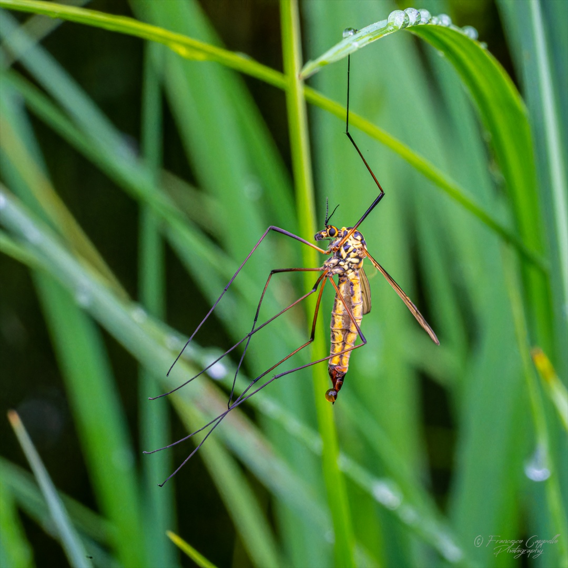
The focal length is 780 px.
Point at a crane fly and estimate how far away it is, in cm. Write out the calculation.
Pixel: (341, 312)
Edges: (161, 485), (382, 189)
Size in pixels = √((382 - 161)² + (485 - 189)²) = 369 px
Actual size ≈ 4.0 cm
Depth = focal length · actual size / size in pixels = 780 · 4.0 / 369 = 8.5 cm
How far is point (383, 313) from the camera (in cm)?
11.0
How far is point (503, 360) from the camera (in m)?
0.095
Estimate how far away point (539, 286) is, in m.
0.081
